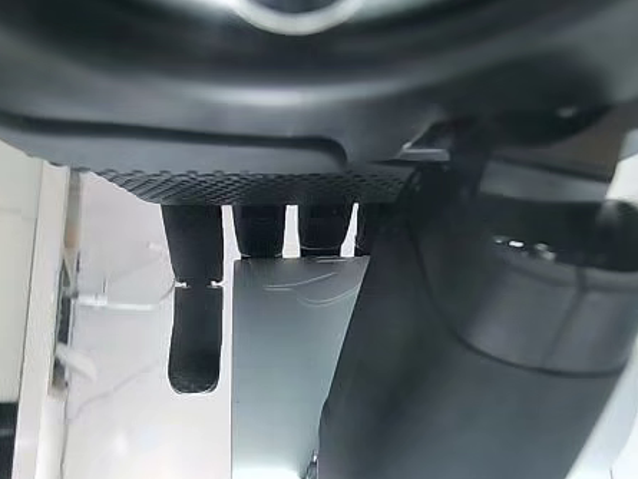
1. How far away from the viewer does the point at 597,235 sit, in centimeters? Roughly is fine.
approx. 5 cm
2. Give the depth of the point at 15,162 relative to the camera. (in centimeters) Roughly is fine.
approx. 87 cm
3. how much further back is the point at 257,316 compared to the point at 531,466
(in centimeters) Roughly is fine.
approx. 6 cm
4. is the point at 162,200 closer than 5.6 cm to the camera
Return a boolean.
false
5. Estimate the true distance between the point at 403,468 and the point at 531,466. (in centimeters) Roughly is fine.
approx. 2 cm
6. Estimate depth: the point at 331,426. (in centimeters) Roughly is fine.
approx. 8 cm
